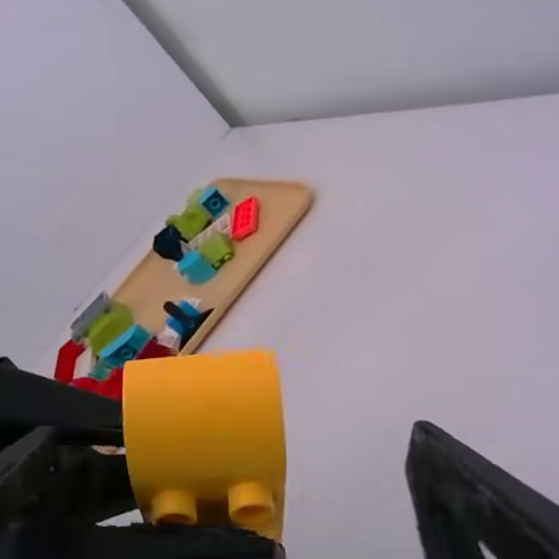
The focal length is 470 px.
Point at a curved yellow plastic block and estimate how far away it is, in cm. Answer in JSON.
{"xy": [203, 418], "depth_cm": 9.2}
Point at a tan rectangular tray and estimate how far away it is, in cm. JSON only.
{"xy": [277, 205], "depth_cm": 56.6}
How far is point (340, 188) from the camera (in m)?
0.502
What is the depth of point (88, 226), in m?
0.780
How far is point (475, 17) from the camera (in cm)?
40.5
